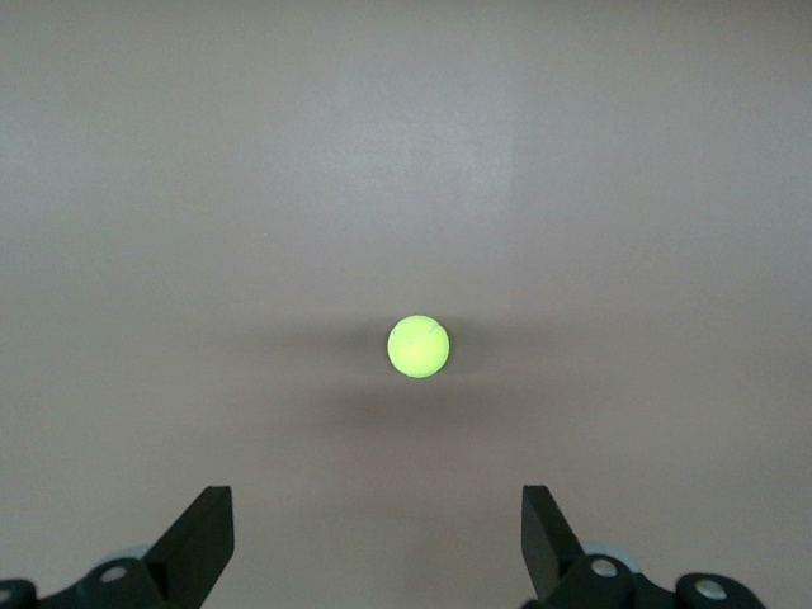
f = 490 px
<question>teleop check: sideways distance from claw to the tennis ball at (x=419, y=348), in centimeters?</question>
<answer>1.9 cm to the right.</answer>
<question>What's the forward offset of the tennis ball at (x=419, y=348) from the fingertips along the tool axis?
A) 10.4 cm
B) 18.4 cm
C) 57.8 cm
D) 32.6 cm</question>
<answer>D)</answer>
